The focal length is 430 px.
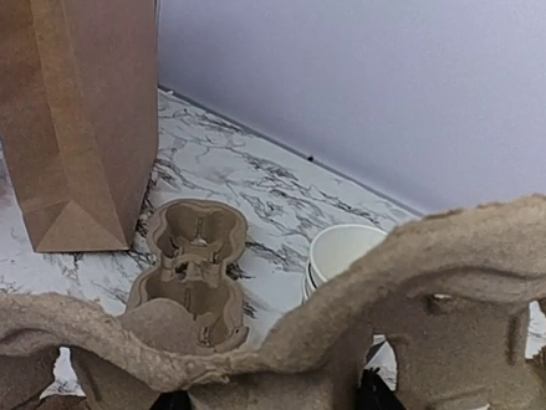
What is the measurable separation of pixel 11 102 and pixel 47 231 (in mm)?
154

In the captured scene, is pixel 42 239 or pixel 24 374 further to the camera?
pixel 42 239

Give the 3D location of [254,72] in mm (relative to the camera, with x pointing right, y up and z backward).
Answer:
(-34, 239, -751)

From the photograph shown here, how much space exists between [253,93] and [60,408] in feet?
2.328

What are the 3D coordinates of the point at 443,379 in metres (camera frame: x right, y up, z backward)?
(0.043, -0.045, -0.097)

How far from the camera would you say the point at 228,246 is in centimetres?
46.4

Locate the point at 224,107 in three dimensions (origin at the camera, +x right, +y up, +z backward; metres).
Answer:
(-0.096, 0.191, -0.825)

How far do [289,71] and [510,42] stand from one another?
367mm

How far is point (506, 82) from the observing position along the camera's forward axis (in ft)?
1.662

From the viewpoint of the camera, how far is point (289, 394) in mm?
73

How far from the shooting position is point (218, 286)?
0.400 m

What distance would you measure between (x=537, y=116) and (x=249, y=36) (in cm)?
49.9

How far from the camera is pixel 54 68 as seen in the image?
33.9cm

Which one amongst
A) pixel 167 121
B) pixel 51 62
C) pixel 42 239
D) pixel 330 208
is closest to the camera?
pixel 51 62

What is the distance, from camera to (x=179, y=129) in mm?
729

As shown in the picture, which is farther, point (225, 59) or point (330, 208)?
point (225, 59)

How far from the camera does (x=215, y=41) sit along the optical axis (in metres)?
0.774

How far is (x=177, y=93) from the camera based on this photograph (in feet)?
2.879

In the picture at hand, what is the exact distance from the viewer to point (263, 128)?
2.594ft

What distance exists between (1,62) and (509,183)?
643 millimetres

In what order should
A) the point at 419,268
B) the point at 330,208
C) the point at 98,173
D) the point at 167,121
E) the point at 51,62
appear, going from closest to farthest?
the point at 419,268 → the point at 51,62 → the point at 98,173 → the point at 330,208 → the point at 167,121

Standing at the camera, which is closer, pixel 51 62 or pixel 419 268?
pixel 419 268

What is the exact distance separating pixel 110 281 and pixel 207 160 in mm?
282
